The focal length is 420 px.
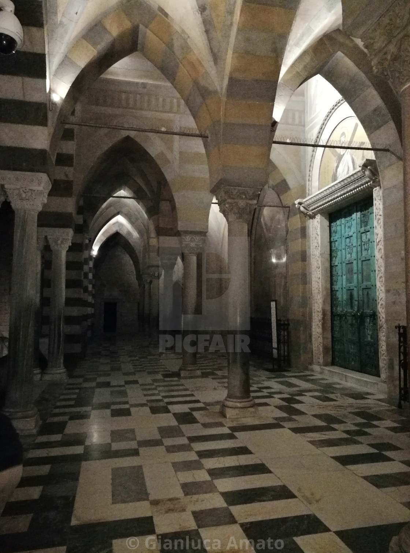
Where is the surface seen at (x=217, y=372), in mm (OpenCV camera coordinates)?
(292, 2152, 9359)

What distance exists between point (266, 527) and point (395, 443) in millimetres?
2382

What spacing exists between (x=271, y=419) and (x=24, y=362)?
3141 millimetres

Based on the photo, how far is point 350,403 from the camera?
249 inches

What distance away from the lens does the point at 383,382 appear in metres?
7.02

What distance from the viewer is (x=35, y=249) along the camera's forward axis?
17.0 feet

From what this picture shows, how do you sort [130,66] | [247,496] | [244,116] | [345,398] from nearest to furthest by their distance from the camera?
[247,496]
[244,116]
[345,398]
[130,66]

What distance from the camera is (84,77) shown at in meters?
5.88

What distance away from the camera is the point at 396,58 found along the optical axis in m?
2.45

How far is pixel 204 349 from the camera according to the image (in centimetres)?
1487

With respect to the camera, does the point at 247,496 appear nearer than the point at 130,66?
Yes

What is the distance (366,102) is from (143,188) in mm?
9000

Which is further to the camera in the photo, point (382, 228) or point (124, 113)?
point (124, 113)

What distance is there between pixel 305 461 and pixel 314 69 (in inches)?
228

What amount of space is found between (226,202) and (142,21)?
2.74m

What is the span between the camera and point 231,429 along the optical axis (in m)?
4.99

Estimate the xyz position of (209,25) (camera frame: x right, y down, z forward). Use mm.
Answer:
(65, -3297, 5492)

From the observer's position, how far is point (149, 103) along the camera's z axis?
9820 mm

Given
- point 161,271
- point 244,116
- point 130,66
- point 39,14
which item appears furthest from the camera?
point 161,271

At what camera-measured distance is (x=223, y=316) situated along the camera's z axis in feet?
51.8

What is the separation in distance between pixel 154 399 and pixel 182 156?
5.84m

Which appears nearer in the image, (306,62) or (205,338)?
(306,62)

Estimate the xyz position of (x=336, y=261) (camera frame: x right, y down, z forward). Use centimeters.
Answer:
(289, -32, 913)
